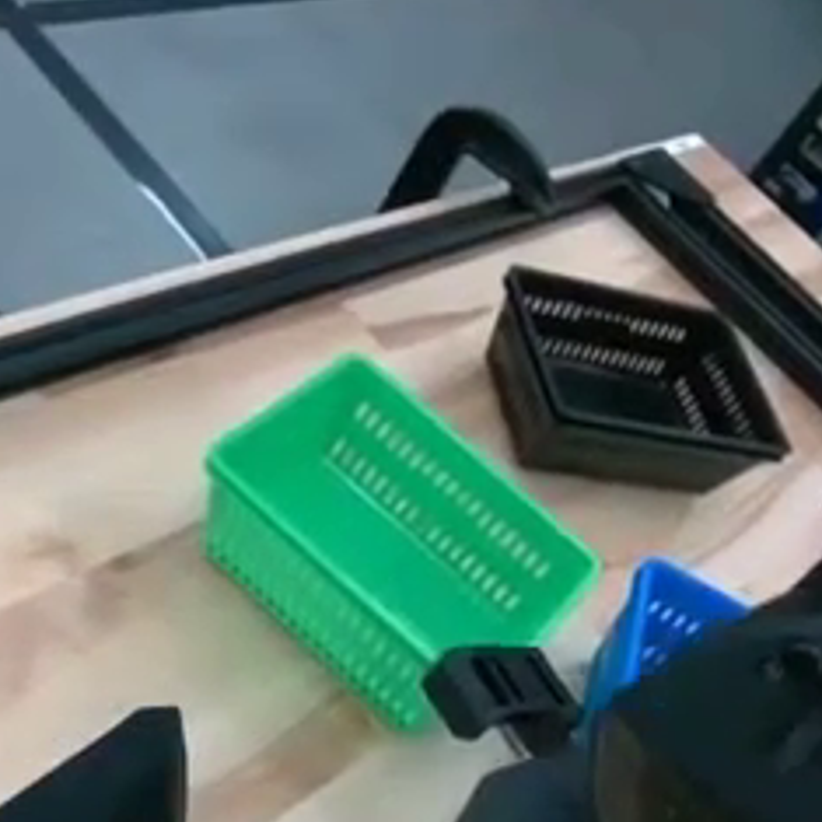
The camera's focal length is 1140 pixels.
[request] Determine whether the black basket near (x=631, y=390) is wider than 30 centimeters. True or false?
[reply] False.
[request] How far apart, point to point, are the blue basket near (x=676, y=606) and the black basket near (x=631, y=390) (cm)?
[reply] 20.6 centimeters.
